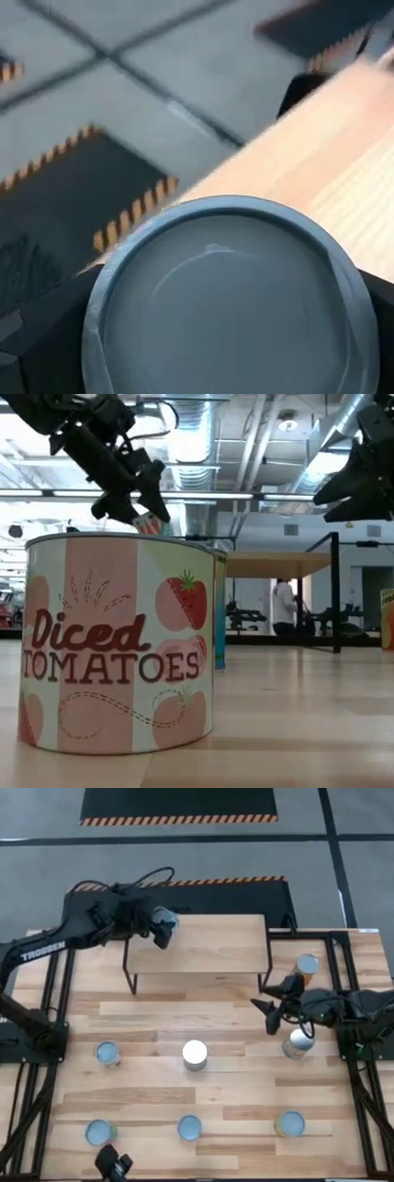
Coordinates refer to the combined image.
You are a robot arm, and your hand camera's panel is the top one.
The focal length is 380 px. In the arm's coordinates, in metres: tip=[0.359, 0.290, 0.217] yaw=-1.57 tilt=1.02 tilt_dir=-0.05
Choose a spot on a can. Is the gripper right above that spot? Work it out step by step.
Can: at (234, 310)
Spot straight below the gripper: (218, 280)
Offset right in the picture: about 0.001 m
Offset up in the picture: about -0.016 m
Picture right, in the arm's axes = (cos(yaw), sin(yaw)) = (cos(-1.57), sin(-1.57)) = (0.001, -1.000)
Picture up, in the arm's axes = (-sin(yaw), cos(yaw)) = (1.000, 0.001)
Move = offset right * picture right + offset up * picture up = 0.001 * (0.001, -1.000) + (-0.016) * (1.000, 0.001) = (-0.016, -0.001) m
Target = tip + move = (0.359, 0.290) + (-0.016, -0.001) = (0.343, 0.289) m
Length of the move = sqrt((-0.016)^2 + (-0.001)^2) = 0.016 m
Lined up (within 0.02 m)? 0.016 < 0.02, so yes
